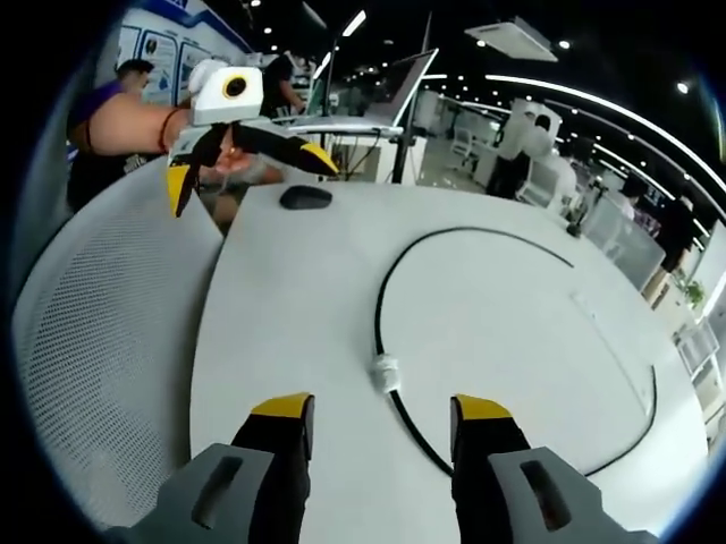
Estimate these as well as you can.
the gland at 386,372 observed depth:
19.3 cm
depth of pixel 224,196:
97.0 cm
depth at the dark computer mouse at 304,198:
39.8 cm
camera range to pixel 374,76:
360.5 cm
camera range gap pixel 292,221 over pixel 260,391:
20.5 cm
pixel 537,416 range from camera:
17.4 cm
measured depth of pixel 374,438:
15.5 cm
distance camera to pixel 571,211:
201.9 cm
